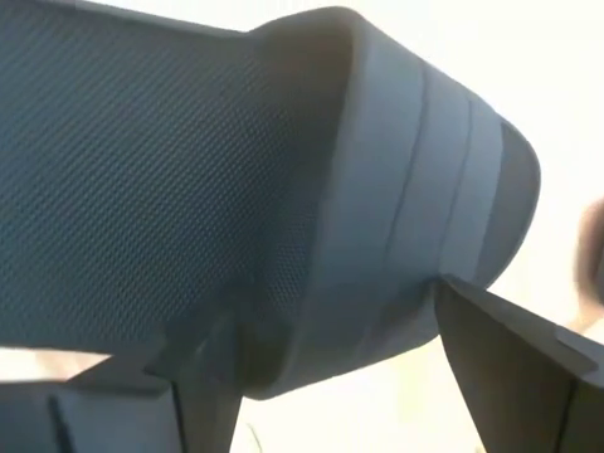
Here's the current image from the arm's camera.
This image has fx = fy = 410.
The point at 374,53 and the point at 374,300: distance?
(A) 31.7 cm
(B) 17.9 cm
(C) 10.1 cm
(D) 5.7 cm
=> D
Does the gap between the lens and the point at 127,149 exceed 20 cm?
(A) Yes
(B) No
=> B
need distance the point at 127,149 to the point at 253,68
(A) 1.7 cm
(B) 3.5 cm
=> B
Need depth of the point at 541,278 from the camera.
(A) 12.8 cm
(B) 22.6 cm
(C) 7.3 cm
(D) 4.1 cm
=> B
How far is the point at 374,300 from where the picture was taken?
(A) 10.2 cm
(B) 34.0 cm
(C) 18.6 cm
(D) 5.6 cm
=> A
